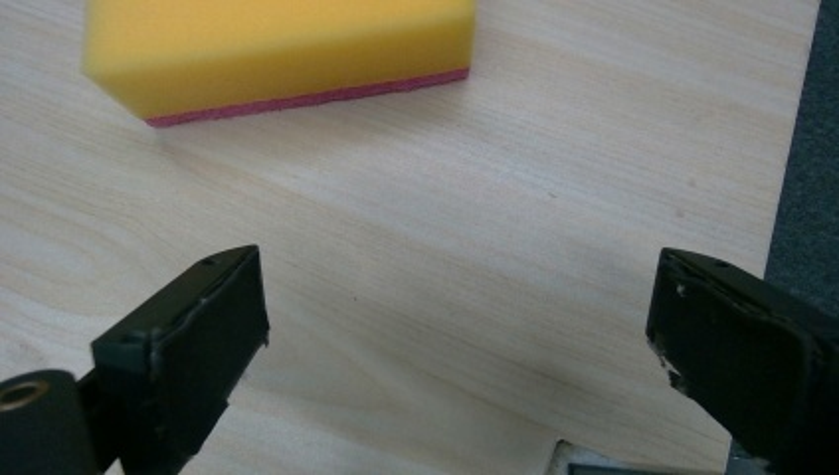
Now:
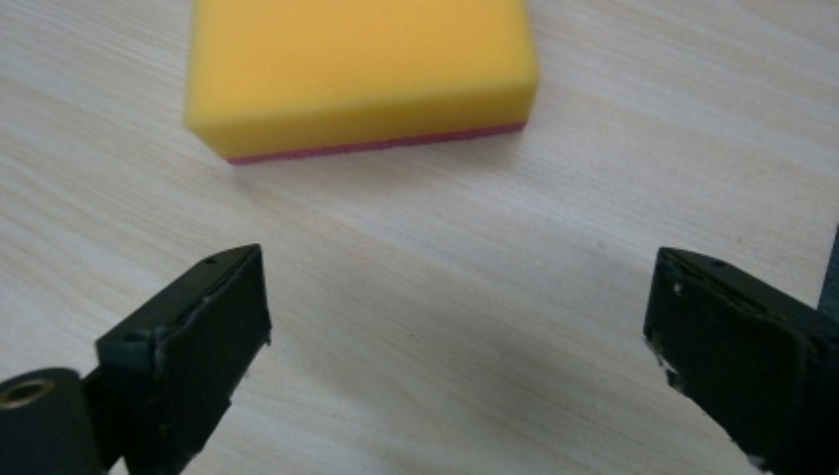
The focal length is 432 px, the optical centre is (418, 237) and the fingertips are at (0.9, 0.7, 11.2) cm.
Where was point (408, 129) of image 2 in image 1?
[343, 79]
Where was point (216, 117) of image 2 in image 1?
[122, 63]
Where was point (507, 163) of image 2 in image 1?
[452, 114]
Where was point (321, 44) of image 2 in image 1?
out of view
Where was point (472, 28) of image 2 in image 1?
out of view
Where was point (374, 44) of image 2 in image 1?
out of view
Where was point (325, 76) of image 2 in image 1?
[244, 14]
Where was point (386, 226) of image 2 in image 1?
[326, 185]
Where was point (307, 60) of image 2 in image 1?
out of view
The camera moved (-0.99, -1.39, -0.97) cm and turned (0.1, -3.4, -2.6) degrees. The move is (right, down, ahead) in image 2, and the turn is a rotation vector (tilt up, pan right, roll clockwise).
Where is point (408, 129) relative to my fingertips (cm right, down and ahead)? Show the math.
Same point in image 1: (343, 79)
Lens distortion: small
With the camera's turn undone = (343, 79) rotated by (-0.1, 3.4, 2.6) degrees = (376, 78)
Parallax in y = 78 - 129 = -51 px
Pixels from centre = 78 - 237 = -159 px
Depth = (focal length × move down - pixels from centre × move ahead) / parallax = (432 × (-1.39) - (-159) × (-0.97)) / (-51) = (-600.48 - 154.23) / (-51) = -754.71 / (-51) = 14.8 cm
Right of the camera = (x - centre x) × depth / focal length = (408 - 418) × 14.8 / 432 = -0.3 cm
Down from the camera = (y - centre y) × depth / focal length = (129 - 237) × 14.8 / 432 = -3.7 cm
Offset = (right, down, depth) - fingertips = (-0.3, -3.7, 14.8) - (0.9, 0.7, 11.2) = (-1.2, -4.4, 3.6) cm
Between the fingers? no
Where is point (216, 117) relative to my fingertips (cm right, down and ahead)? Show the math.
Same point in image 1: (122, 63)
Lens distortion: small
With the camera's turn undone = (122, 63) rotated by (-0.1, 3.4, 2.6) degrees = (166, 58)
Parallax in y = 58 - 117 = -59 px
Pixels from centre = 58 - 237 = -179 px
Depth = (focal length × move down - pixels from centre × move ahead) / parallax = (432 × (-1.39) - (-179) × (-0.97)) / (-59) = (-600.48 - 173.63) / (-59) = -774.11 / (-59) = 13.1 cm
Right of the camera = (x - centre x) × depth / focal length = (216 - 418) × 13.1 / 432 = -6.1 cm
Down from the camera = (y - centre y) × depth / focal length = (117 - 237) × 13.1 / 432 = -3.6 cm
Offset = (right, down, depth) - fingertips = (-6.1, -3.6, 13.1) - (0.9, 0.7, 11.2) = (-7.0, -4.3, 1.9) cm
Between the fingers? no
